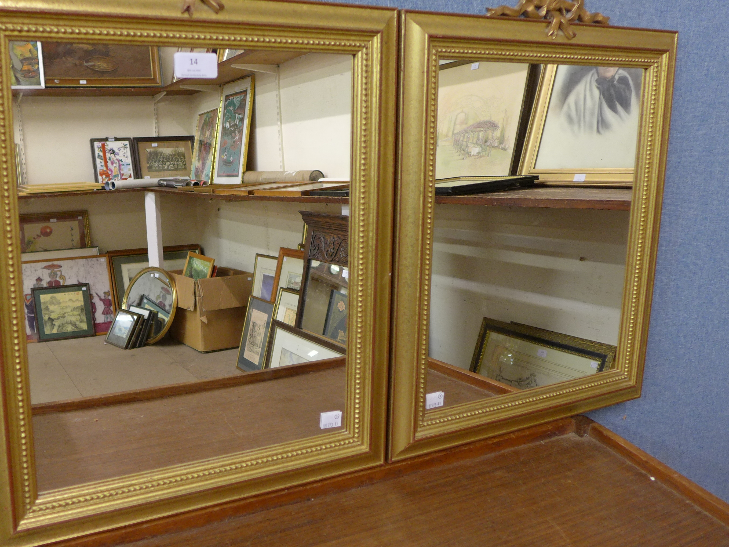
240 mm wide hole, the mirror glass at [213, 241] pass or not no
